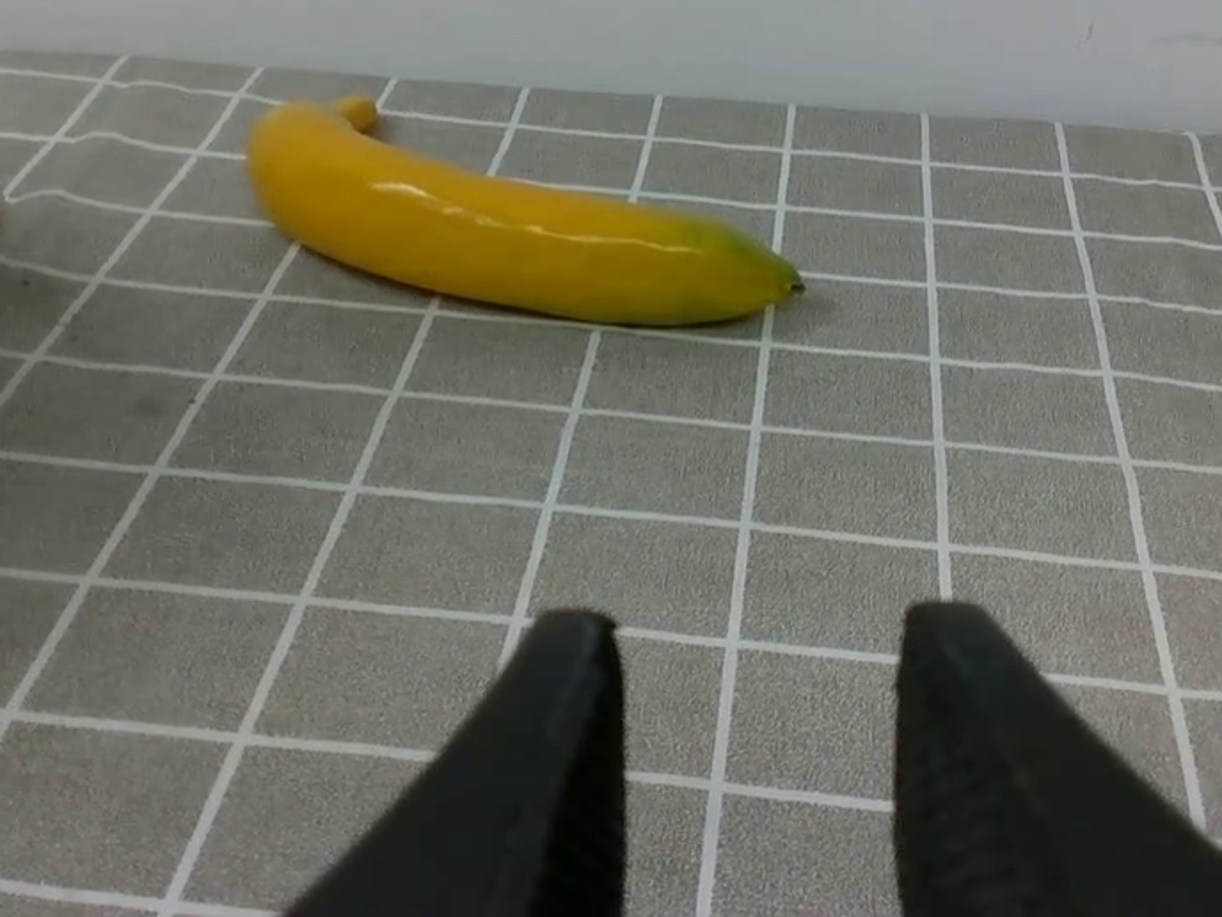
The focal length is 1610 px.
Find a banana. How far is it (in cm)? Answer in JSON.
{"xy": [508, 233], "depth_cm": 44.0}
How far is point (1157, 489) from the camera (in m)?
0.399
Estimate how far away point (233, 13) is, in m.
0.583
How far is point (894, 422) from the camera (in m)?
0.420
